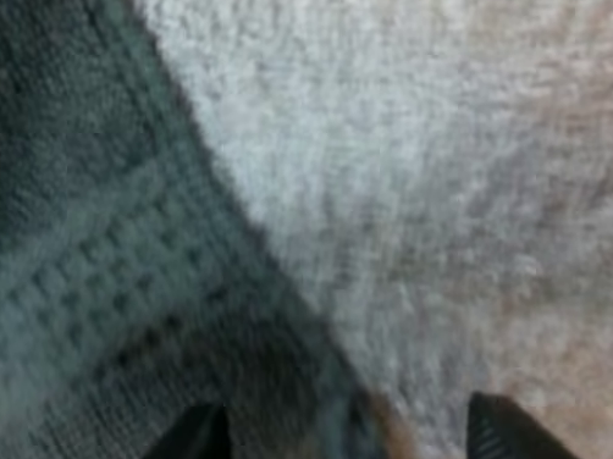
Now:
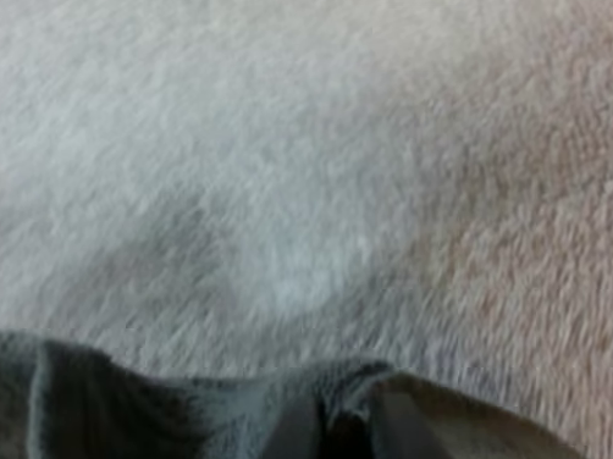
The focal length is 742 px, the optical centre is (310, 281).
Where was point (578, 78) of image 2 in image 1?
out of view
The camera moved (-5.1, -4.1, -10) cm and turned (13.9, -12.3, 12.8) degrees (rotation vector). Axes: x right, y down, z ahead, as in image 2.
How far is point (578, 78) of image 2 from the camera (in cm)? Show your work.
Match in image 1: out of view, so can't triangulate
Depth by eye ≈ 20.4 cm
